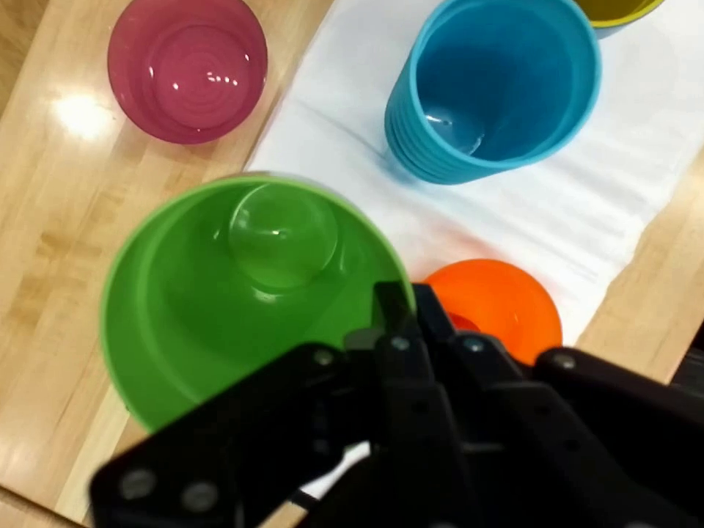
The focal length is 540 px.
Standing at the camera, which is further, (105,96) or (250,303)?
(105,96)

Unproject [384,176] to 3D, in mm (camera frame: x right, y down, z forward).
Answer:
(26, -72, 444)

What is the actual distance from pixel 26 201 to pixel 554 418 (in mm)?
475

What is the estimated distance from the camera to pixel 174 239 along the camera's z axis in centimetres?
20.1

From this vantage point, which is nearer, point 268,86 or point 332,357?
point 332,357

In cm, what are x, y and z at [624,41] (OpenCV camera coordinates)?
(21.6, -17.7, 44.6)

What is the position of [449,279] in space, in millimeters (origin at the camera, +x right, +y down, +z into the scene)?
(73, 12, 416)

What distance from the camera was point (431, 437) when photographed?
0.089 m

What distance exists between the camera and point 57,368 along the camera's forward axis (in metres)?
0.452

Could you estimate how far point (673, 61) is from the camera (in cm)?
44.8

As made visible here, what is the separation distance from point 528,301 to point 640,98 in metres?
0.189

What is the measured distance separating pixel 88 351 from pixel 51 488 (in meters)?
0.128

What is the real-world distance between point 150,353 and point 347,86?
311 mm

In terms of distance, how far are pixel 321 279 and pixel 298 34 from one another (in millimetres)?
275

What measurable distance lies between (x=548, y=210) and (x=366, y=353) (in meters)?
0.364

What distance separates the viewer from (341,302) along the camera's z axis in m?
0.226

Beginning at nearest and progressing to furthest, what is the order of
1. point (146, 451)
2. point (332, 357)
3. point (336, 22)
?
point (146, 451), point (332, 357), point (336, 22)

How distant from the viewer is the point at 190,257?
0.709ft

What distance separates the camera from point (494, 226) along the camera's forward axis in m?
0.453

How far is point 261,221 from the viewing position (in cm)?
24.1

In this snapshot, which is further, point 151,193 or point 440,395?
point 151,193

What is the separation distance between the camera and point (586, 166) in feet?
1.482

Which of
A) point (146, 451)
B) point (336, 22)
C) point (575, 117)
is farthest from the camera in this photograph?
point (336, 22)
